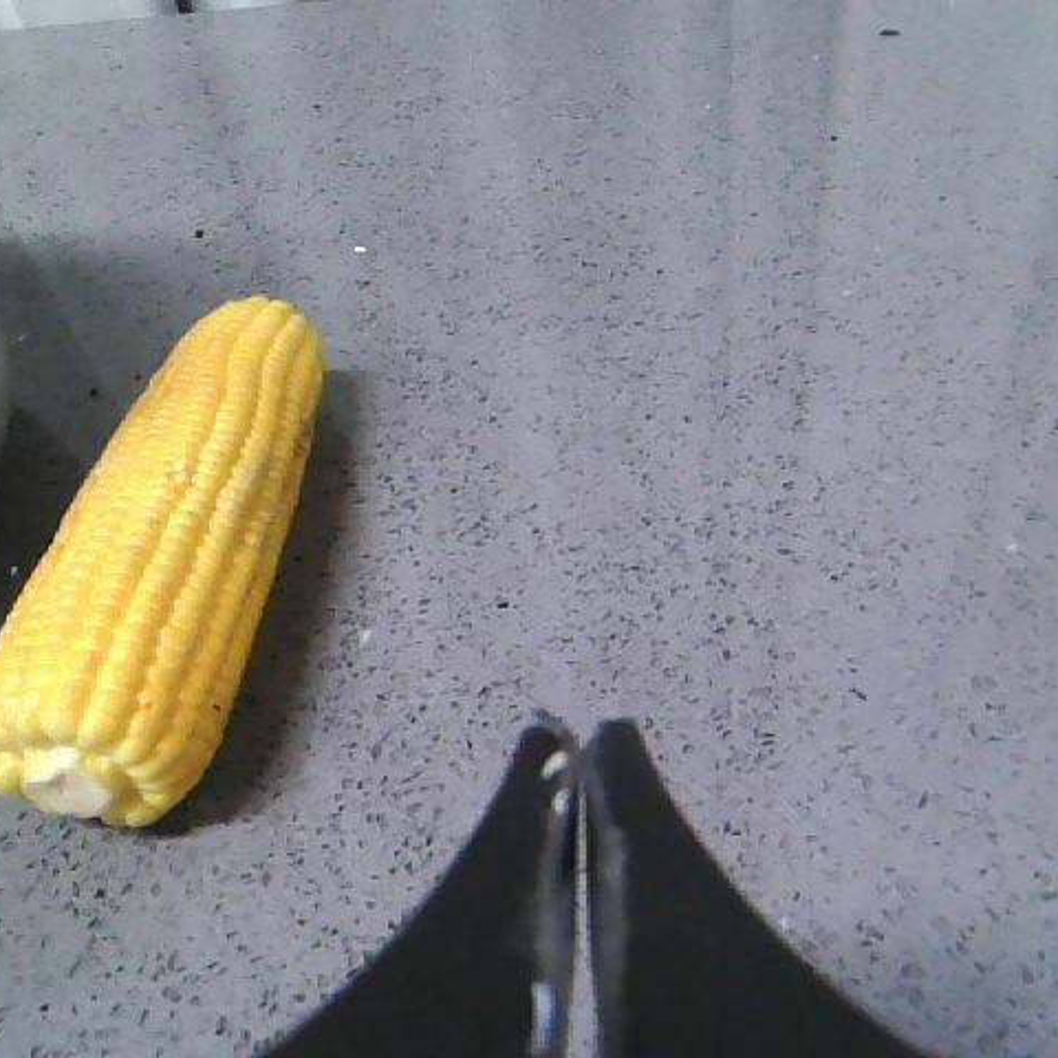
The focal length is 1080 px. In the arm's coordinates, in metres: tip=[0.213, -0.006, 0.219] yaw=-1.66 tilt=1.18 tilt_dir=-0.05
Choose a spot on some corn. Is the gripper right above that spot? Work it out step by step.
Corn: at (115, 666)
Going straight down, the gripper lands: below the image
Offset right in the image ≈ -0.098 m
Offset up in the image ≈ 0.075 m
Image right, in the arm's axes = (cos(yaw), sin(yaw)) = (cos(-1.66), sin(-1.66)) = (-0.089, -0.996)
Image up, in the arm's axes = (-sin(yaw), cos(yaw)) = (0.996, -0.089)
Move = offset right * image right + offset up * image up = -0.098 * (-0.089, -0.996) + 0.075 * (0.996, -0.089) = (0.083, 0.091) m
Target = tip + move = (0.213, -0.006) + (0.083, 0.091) = (0.296, 0.085) m
Distance to move = sqrt(0.083^2 + 0.091^2) = 0.123 m
Lined up (within 0.02 m)? 0.123 >= 0.02, so no
